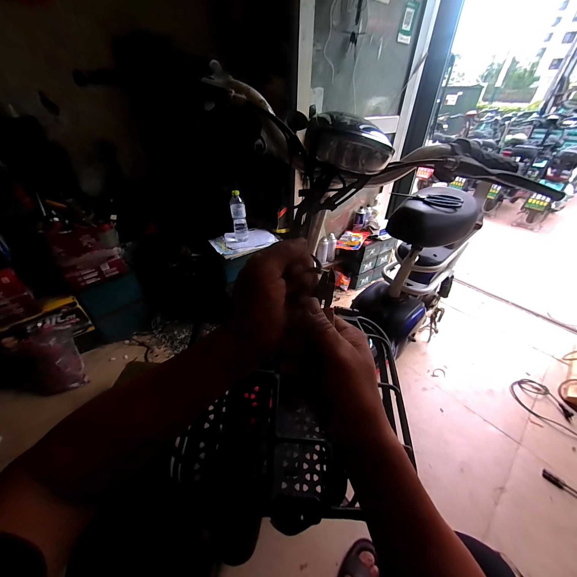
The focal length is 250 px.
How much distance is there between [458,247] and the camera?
2.859ft

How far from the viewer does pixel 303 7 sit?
2.777 feet

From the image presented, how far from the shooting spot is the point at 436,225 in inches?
28.74

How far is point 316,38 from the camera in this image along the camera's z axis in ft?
3.025

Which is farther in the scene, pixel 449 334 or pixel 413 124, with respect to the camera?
pixel 413 124

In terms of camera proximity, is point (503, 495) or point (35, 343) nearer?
point (503, 495)

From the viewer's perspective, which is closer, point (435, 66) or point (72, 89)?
point (72, 89)

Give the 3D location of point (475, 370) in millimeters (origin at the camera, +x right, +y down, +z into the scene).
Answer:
(857, 375, 1148)

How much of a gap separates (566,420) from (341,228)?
1.300 metres

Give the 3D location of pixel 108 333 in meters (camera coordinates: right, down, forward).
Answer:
(-0.850, 0.214, 1.182)

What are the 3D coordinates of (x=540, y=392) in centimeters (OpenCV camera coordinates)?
(107.8, 44.5, 107.3)

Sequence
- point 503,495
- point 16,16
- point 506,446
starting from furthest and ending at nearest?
point 16,16
point 506,446
point 503,495

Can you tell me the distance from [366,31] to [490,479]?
170.6 centimetres

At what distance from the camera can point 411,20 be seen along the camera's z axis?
43.58 inches

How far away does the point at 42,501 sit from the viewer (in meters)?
0.207

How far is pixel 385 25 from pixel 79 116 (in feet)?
4.701

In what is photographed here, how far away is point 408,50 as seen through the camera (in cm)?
117.9

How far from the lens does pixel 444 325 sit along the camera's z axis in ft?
4.295

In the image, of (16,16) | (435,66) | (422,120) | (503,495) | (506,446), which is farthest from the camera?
(422,120)

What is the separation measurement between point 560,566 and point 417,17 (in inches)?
78.92

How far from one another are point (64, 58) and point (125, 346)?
51.11 inches

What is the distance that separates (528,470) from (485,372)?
389 mm

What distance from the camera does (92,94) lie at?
117.0cm
